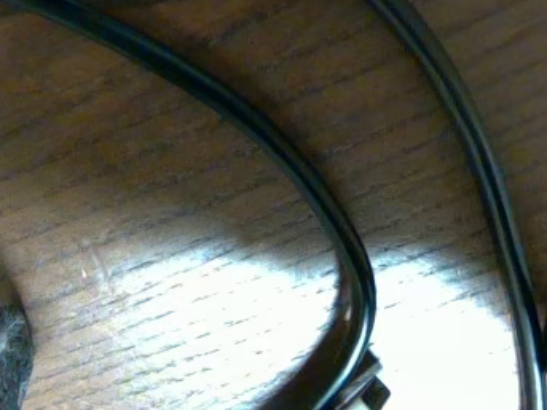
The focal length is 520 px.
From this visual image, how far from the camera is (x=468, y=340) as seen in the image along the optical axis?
0.100 m

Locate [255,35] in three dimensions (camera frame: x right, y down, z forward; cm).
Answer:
(-0.3, -2.5, 7.6)

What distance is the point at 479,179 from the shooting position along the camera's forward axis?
0.084 meters

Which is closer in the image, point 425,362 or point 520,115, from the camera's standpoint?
point 520,115

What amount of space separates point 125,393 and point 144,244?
0.112ft

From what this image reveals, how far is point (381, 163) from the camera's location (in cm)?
8.5

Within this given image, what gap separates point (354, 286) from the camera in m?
0.093

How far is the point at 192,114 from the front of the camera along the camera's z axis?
0.266 feet

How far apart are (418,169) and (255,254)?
31 mm

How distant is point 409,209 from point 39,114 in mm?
62

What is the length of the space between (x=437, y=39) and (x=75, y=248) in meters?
0.069

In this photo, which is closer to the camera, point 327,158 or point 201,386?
point 327,158

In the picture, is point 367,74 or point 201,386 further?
point 201,386

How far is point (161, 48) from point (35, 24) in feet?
0.063

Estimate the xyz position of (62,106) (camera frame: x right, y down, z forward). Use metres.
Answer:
(-0.033, -0.016, 0.080)

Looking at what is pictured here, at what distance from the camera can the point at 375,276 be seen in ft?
0.307

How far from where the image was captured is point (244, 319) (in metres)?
0.098

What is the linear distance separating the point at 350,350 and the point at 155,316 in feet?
0.121

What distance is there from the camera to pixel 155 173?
0.085 metres

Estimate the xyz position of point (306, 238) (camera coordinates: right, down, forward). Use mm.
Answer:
(6, 6, 91)

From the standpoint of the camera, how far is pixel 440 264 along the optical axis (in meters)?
0.093
